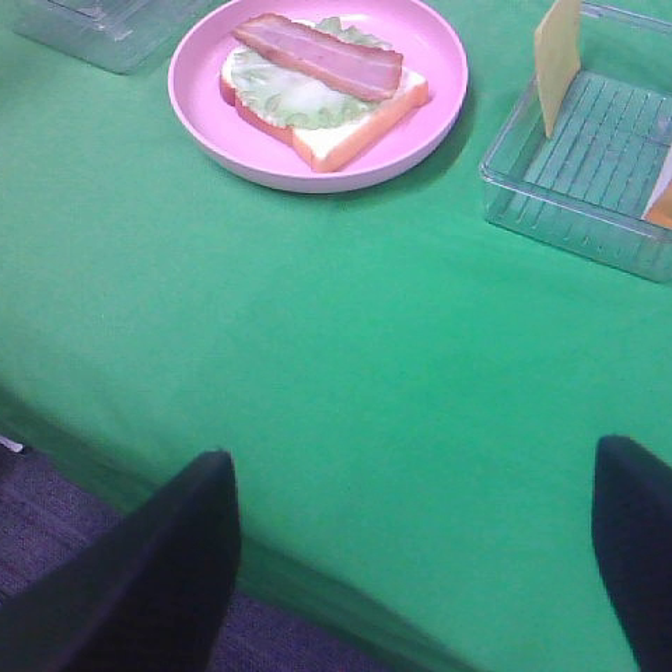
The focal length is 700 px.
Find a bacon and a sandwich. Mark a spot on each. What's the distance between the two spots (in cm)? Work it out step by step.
Bacon: at (360, 70), depth: about 48.1 cm
Sandwich: at (324, 87), depth: about 48.0 cm
Offset in the image plane: about 2.8 cm
Depth offset = 48.1 - 48.0 = 0.1 cm
Distance = sqrt(offset in the image plane^2 + depth offset^2) = sqrt(2.8^2 + 0.1^2) = 2.8 cm
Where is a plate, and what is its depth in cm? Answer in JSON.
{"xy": [429, 45], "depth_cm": 52.6}
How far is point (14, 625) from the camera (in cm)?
7.0
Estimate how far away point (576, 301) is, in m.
0.418
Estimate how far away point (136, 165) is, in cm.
47.5
